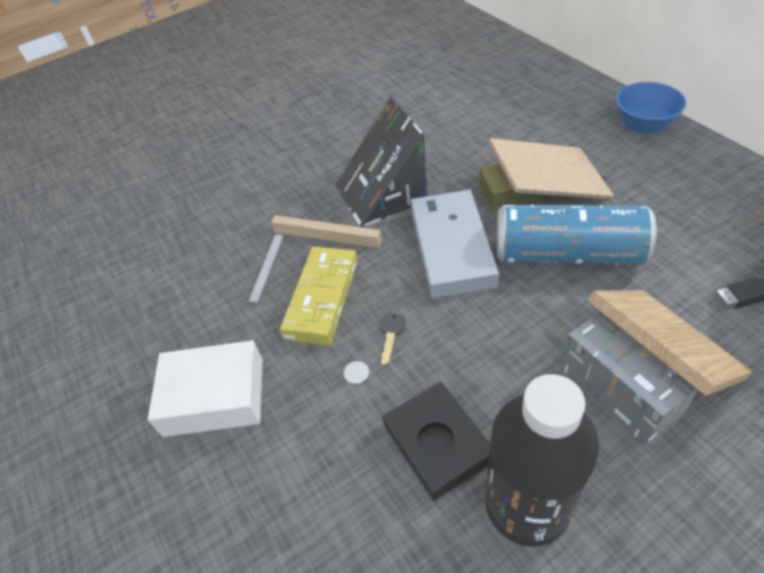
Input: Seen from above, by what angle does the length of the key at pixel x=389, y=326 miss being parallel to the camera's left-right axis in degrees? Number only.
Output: 79
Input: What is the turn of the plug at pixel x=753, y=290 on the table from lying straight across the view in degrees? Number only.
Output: 14
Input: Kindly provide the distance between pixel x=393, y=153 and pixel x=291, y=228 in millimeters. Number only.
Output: 130
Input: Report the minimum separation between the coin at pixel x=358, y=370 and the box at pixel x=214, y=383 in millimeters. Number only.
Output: 72
